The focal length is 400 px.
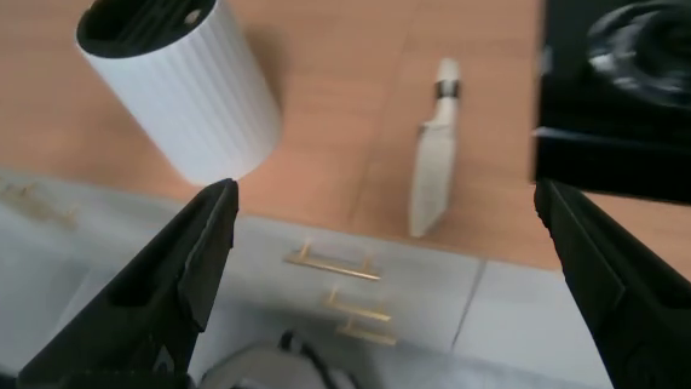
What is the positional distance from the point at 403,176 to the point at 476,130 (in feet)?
0.37

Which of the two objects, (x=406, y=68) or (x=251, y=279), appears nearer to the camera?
(x=406, y=68)

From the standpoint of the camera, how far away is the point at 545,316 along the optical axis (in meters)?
0.60

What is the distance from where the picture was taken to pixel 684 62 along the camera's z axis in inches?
19.05

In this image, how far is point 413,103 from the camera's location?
542mm

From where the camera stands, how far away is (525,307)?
0.57m

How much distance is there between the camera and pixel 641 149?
0.45m

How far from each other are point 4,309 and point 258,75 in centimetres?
124.5

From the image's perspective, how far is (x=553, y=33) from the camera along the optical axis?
56.2 cm

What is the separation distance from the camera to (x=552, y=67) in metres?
0.53

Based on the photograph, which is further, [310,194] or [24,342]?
[24,342]

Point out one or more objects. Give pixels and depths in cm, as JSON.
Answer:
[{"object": "holder", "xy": [182, 79], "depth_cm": 36.8}]

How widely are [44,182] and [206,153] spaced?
1.124 ft

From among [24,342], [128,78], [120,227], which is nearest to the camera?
[128,78]

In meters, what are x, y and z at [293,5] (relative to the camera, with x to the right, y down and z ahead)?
(-0.091, -0.328, 0.691)

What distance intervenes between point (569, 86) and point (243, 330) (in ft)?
3.73

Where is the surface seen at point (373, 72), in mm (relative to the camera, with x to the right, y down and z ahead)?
(40, -180, 583)

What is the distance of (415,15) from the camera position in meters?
0.63
